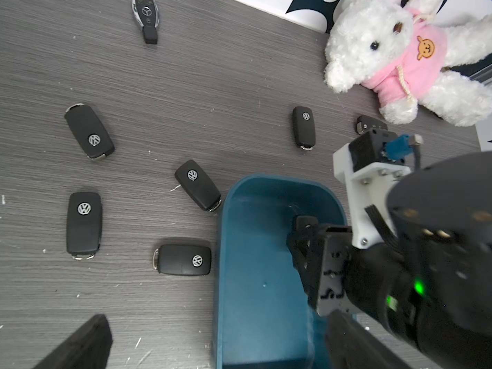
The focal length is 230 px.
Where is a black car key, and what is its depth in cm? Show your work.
Pixel: (86, 127)
Edges: (73, 105), (105, 157)
Size in the image = sqrt((105 - 73)^2 + (157 - 105)^2) = 61 px
True size ≈ 7.2 cm
Depth = focal length * true size / size in the image = 230 * 7.2 / 61 = 27.1 cm
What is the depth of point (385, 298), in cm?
15.1
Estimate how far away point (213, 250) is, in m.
0.307
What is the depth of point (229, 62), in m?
0.387
